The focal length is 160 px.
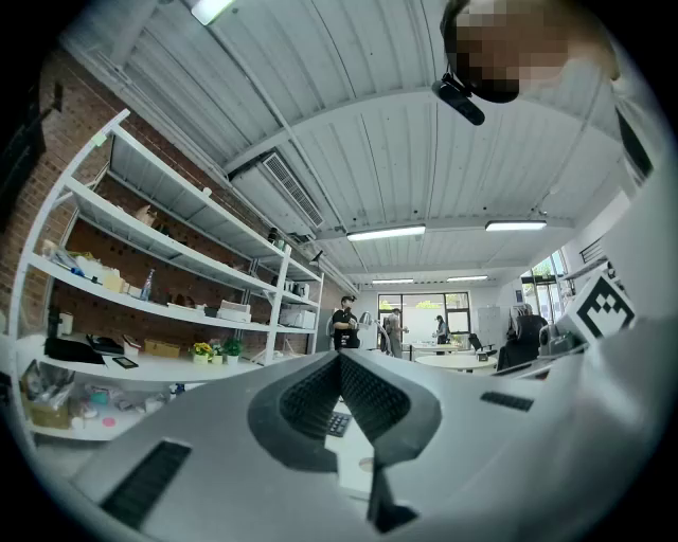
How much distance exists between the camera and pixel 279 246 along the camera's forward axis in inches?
70.23

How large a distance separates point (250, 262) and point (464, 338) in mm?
6282

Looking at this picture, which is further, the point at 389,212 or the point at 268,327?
the point at 389,212

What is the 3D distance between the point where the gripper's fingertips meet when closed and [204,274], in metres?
1.866

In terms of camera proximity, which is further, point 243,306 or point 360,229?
point 360,229

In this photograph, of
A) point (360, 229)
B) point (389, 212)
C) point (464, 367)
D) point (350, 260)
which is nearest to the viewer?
point (464, 367)

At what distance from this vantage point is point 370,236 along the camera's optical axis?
2406 mm

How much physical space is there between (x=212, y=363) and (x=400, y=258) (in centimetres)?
408.7

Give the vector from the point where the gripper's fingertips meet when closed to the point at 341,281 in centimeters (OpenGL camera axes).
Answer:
(4.5, -23.8, -471.9)

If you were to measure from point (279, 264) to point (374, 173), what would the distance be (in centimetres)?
174.0

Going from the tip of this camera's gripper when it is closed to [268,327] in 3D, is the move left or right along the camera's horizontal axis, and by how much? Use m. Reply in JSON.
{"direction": "left", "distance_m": 0.732}

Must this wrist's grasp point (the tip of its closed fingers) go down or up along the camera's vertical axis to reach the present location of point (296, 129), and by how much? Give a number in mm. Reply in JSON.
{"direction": "up", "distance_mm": 1355}

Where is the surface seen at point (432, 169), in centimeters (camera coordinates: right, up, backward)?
(111.5, 122.6, -156.5)

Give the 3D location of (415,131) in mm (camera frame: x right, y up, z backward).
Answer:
(762, 1409, -1203)

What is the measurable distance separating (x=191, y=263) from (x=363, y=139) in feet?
6.577

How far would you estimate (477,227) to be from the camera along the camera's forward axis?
6.786 ft

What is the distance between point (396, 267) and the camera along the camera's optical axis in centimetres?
428.6

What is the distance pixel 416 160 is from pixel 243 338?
3.092m

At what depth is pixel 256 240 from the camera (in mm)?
1502

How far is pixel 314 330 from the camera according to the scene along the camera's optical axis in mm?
2309

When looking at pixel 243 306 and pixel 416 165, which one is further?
pixel 416 165

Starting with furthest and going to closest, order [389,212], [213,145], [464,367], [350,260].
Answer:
[350,260], [389,212], [213,145], [464,367]

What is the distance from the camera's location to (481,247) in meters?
2.867

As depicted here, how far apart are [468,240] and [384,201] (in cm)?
213.6

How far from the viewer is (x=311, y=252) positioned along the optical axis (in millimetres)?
3166

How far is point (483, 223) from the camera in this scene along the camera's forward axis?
203.1 centimetres

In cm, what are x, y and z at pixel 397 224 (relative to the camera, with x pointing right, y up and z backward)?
(99.4, 80.3, -258.8)
